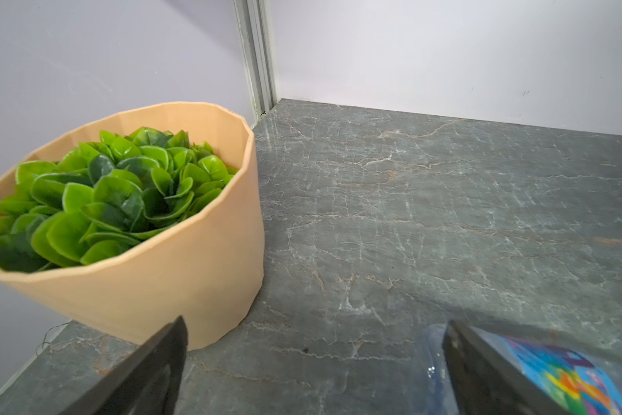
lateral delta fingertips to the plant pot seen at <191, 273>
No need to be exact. 5 centimetres left
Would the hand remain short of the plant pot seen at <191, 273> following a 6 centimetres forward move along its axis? no
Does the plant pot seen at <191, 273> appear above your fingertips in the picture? yes
